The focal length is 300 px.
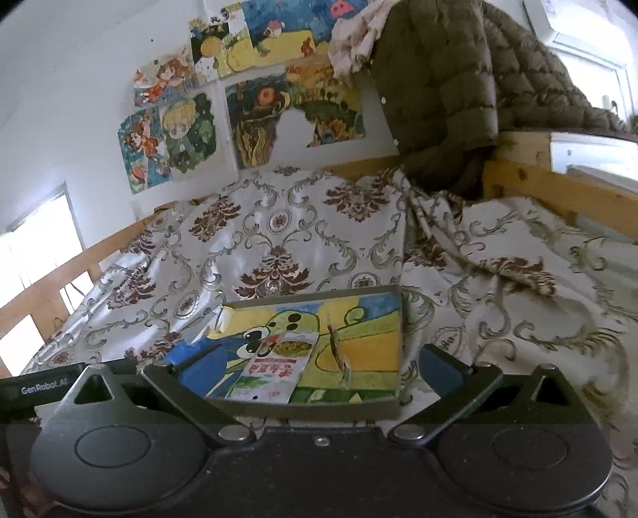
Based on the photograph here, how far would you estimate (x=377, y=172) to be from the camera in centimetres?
104.2

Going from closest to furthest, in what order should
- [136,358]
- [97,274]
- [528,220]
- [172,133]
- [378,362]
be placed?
[378,362], [528,220], [136,358], [97,274], [172,133]

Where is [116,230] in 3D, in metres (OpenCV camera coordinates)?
(-1.037, -0.223, 1.225)

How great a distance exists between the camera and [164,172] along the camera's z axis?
1122 millimetres

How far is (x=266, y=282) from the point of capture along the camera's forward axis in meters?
0.632

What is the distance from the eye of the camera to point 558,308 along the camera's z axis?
25.8 cm

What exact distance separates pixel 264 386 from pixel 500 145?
0.659m

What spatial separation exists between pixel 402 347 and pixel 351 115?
98.0 cm

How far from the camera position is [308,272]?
0.634 metres

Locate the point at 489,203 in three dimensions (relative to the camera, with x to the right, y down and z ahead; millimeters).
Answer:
(312, -134, 484)

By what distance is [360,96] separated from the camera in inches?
39.59

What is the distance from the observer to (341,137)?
1078 mm

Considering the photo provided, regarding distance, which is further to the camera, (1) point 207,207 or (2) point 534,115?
(1) point 207,207

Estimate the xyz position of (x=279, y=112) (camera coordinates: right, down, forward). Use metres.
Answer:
(-0.169, -0.638, 1.036)

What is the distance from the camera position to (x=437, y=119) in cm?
65.6

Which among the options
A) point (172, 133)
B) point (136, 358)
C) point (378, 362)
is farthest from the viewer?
point (172, 133)

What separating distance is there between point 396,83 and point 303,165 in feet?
1.713

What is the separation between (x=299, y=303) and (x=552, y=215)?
0.468m

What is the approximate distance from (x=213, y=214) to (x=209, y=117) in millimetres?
564

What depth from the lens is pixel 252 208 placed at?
0.763 m

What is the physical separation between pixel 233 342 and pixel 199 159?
0.933 meters

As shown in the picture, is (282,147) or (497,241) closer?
(497,241)

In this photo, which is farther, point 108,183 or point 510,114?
point 108,183
